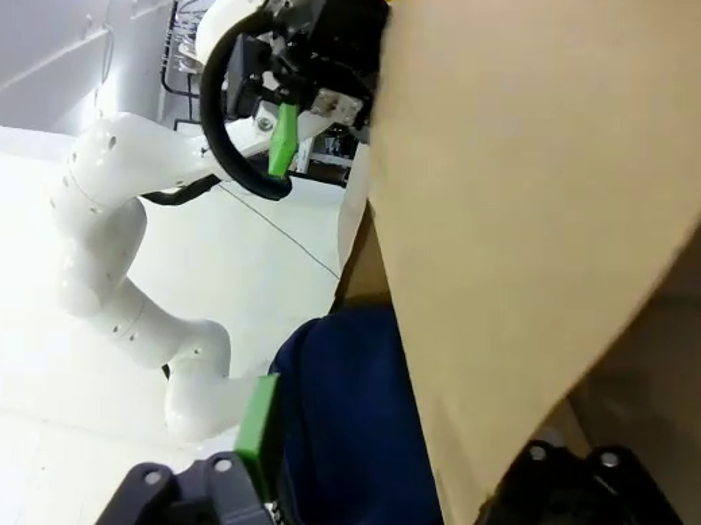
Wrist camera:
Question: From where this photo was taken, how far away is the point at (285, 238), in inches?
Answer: 72.6

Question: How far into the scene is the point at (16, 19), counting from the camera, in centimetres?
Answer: 198.8

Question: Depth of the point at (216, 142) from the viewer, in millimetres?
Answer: 369

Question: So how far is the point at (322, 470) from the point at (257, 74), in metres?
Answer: 0.241

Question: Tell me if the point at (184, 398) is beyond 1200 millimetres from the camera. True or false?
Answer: false

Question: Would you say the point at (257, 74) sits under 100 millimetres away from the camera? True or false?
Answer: false

